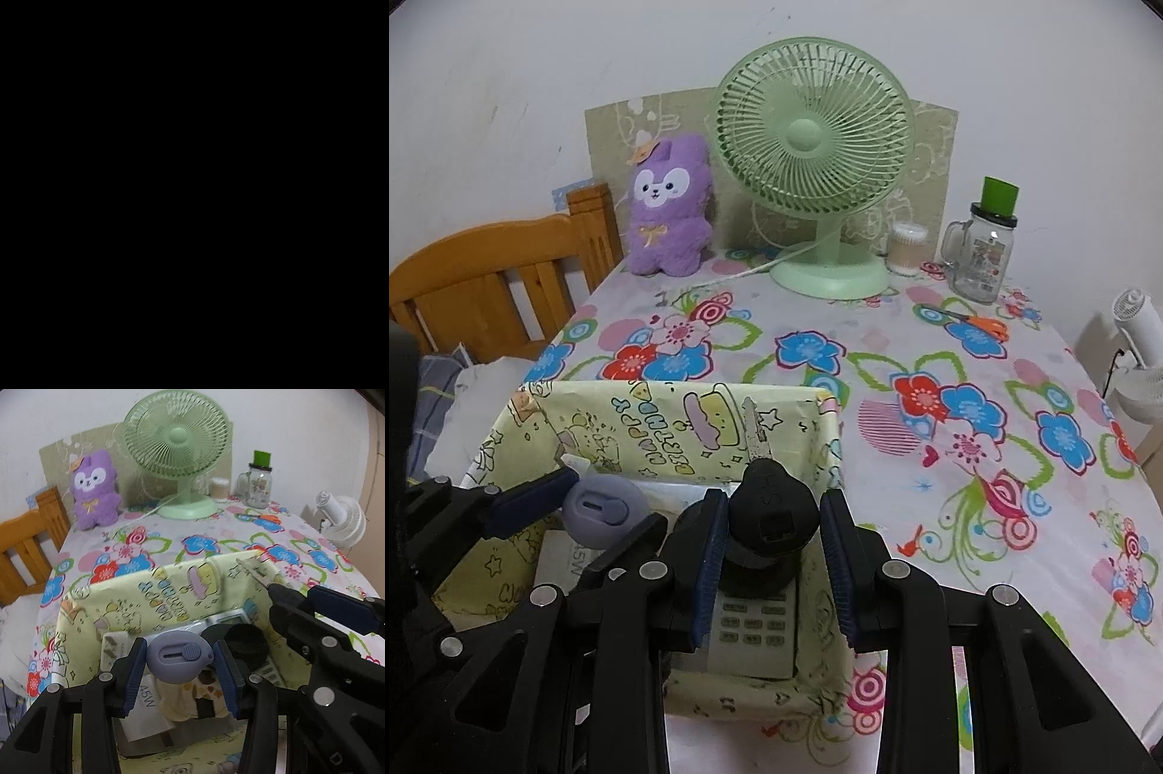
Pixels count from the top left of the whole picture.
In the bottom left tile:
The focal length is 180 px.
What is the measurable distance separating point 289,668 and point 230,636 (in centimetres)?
6.8

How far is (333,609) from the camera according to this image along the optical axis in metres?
0.09

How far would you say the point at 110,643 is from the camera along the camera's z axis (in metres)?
0.15

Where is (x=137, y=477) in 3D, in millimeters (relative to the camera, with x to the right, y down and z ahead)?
(-156, -318, 466)

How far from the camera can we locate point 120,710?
0.06 m

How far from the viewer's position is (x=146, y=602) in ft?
0.53

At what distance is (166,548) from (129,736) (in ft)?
0.99

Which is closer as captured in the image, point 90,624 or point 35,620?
point 90,624

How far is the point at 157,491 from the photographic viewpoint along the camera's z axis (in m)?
0.52

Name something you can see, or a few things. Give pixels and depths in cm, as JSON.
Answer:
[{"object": "lilac cutter", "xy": [176, 657], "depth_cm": 10.8}, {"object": "white charger", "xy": [144, 712], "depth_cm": 11.9}, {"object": "yellow printed box", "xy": [176, 584], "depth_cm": 16.3}]

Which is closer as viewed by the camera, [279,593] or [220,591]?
[279,593]

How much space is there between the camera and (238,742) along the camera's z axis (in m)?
0.11

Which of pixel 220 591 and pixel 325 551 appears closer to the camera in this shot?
pixel 220 591

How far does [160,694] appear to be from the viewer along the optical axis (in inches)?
5.13

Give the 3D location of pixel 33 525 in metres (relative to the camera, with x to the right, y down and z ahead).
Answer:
(-0.480, -0.188, 0.378)

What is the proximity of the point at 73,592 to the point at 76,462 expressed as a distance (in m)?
0.45

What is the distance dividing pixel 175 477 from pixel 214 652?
36.3cm

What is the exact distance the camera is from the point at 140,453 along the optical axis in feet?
0.95
